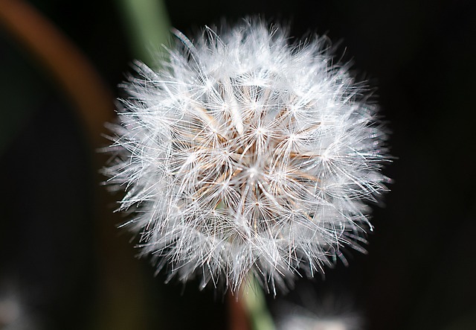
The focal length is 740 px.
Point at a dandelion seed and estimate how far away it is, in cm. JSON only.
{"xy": [248, 159], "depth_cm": 10.4}
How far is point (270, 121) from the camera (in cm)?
10.5
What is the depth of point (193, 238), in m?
0.104
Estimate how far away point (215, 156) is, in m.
0.104
